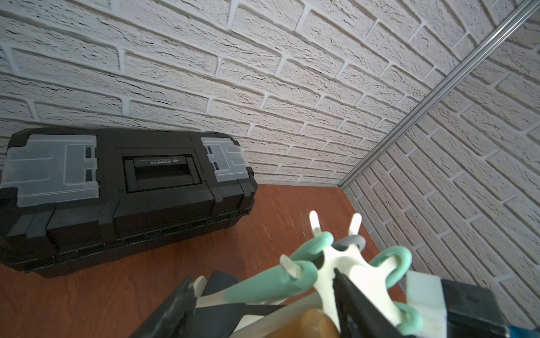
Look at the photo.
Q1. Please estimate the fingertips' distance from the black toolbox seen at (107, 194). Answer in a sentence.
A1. From the end effector fingertips to the black toolbox it is 32.4 cm.

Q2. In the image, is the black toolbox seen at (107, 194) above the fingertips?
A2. Yes.

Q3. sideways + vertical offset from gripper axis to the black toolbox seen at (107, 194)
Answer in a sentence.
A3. The in-plane displacement from the gripper axis to the black toolbox seen at (107, 194) amounts to 25.0 cm to the left and 7.3 cm down.

